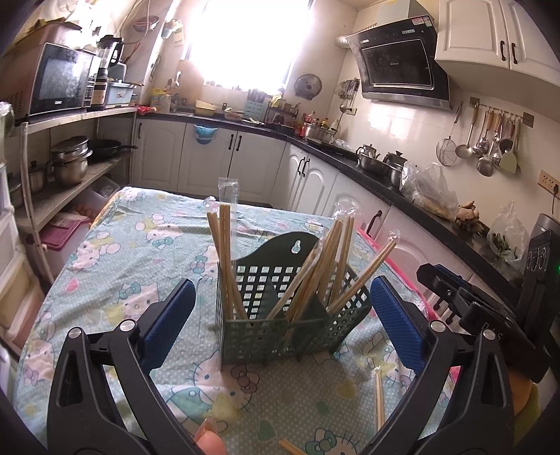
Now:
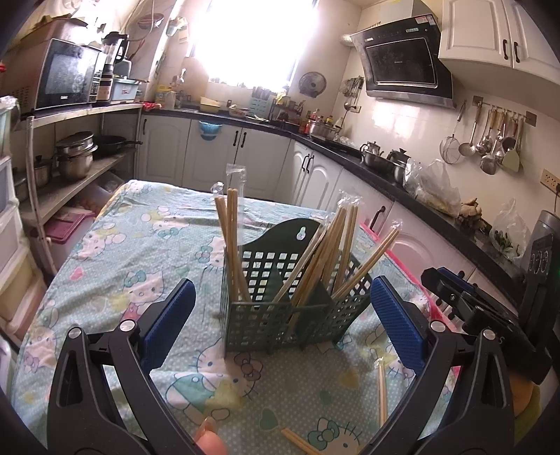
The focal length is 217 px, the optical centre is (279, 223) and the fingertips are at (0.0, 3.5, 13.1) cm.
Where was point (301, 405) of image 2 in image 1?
[298, 416]
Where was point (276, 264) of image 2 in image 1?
[271, 277]
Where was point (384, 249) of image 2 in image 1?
[380, 261]
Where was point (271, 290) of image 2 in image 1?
[266, 302]
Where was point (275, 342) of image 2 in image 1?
[271, 354]
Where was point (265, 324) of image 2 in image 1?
[261, 338]
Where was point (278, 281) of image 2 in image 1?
[272, 295]
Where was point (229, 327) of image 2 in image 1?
[225, 342]
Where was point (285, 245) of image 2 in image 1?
[280, 258]
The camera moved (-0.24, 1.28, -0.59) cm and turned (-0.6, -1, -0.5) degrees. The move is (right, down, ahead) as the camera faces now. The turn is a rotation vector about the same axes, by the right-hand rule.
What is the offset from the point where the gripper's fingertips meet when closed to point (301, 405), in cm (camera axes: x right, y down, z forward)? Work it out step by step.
In image 1: (298, 416)
Lens distortion: too large to triangulate
Depth by eye ≈ 18.4 cm
Right of the camera ≈ 2.6 cm
Down from the camera ≈ 21.4 cm
Offset = (right, down, depth) − fingertips = (2.6, 21.4, 18.4) − (0.0, 3.5, 13.1) = (2.6, 17.9, 5.3) cm
Between the fingers? no
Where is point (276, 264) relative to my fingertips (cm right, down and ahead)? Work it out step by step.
In image 1: (271, 277)
Lens distortion: too large to triangulate
Depth by eye ≈ 25.9 cm
Right of the camera = (x − centre x) × depth / focal length = (276 − 279) × 25.9 / 217 = -0.4 cm
Down from the camera = (y − centre y) × depth / focal length = (264 − 223) × 25.9 / 217 = 4.9 cm
Offset = (right, down, depth) − fingertips = (-0.4, 4.9, 25.9) − (0.0, 3.5, 13.1) = (-0.4, 1.4, 12.8) cm
Between the fingers? no
